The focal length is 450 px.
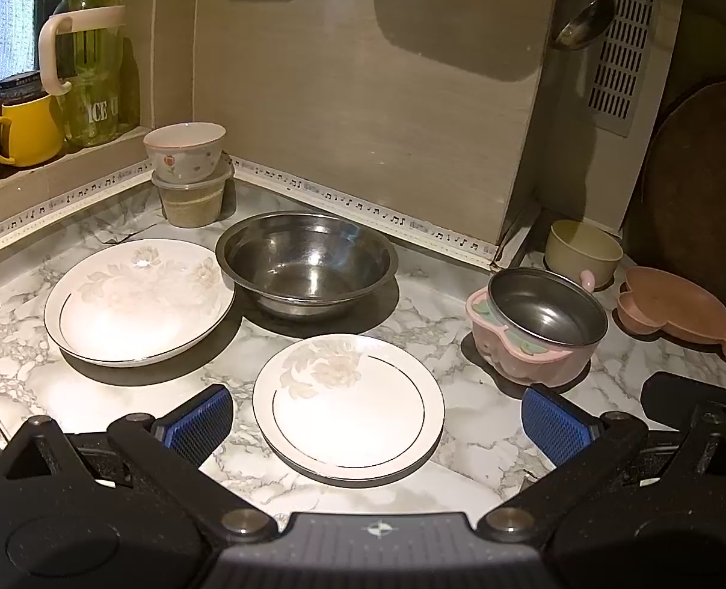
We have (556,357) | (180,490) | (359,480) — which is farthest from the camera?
(556,357)

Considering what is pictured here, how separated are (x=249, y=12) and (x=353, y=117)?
216mm

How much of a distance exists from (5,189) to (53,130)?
99mm

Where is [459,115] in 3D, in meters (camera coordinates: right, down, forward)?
(0.101, -0.187, 0.437)

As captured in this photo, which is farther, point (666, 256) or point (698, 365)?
point (666, 256)

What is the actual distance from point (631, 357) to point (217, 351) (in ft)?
1.541

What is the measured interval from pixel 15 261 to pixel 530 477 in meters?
0.621

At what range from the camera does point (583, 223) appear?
24.93 inches

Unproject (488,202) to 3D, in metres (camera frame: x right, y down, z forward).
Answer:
(0.136, -0.100, 0.470)

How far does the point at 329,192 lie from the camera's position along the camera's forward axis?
575 mm

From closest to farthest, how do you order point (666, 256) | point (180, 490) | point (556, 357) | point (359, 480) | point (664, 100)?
point (180, 490) → point (359, 480) → point (556, 357) → point (664, 100) → point (666, 256)

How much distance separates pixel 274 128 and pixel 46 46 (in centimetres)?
32.9

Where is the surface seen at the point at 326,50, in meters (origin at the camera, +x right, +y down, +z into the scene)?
(-0.045, -0.288, 0.475)

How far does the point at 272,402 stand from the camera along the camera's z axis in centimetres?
37.2

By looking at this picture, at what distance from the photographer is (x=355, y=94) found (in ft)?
1.598

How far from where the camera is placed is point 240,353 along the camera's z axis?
0.420m

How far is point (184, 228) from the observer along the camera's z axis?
60.2 cm

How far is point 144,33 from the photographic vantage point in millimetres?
505

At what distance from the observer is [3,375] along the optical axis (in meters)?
0.338

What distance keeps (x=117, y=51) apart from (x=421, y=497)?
25.30 inches

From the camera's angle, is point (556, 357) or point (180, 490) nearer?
point (180, 490)

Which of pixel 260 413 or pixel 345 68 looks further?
pixel 345 68

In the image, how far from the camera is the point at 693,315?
0.524m
